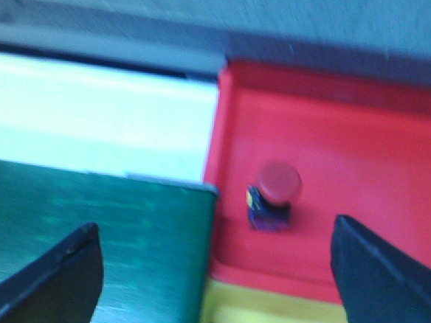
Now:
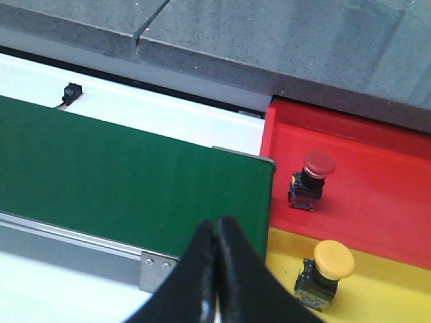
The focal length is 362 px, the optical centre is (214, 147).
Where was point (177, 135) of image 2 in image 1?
[102, 133]
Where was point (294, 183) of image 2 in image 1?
[251, 204]
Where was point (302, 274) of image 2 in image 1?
out of view
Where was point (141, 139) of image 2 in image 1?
[20, 178]
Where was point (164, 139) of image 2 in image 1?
[52, 173]
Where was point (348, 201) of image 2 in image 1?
[329, 207]
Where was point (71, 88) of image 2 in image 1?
out of view
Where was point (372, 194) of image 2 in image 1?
[362, 191]
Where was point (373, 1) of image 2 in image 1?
out of view
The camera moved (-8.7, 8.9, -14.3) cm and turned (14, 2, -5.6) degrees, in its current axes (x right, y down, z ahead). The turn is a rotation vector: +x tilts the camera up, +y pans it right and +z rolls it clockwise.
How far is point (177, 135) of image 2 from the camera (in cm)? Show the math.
Same point in image 1: (102, 133)
Lens distortion: small
Corrected for the turn = (102, 133) rotated by (-14, -2, 5.6) degrees = (83, 211)
Parallax in x = 83 - 177 = -94 px
Pixels from centre = 83 - 214 = -131 px
Depth = (focal length * move right - pixels from centre * move ahead) / parallax = (362 * (-8.7) - (-131) * (-14.3)) / (-94) = (-3149.4 - 1873.3) / (-94) = -5022.7 / (-94) = 53.4 cm
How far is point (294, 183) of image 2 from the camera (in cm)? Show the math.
Same point in image 1: (251, 204)
Lens distortion: small
Corrected for the turn = (251, 204) rotated by (-14, -2, 5.6) degrees = (230, 303)
Parallax in y = 303 - 183 = 120 px
Pixels from centre = 303 - 147 = 156 px
Depth = (focal length * move down - pixels from centre * move ahead) / parallax = (362 * 8.9 - 156 * (-14.3)) / 120 = (3221.8 - (-2230.8)) / 120 = 5452.6 / 120 = 45.4 cm
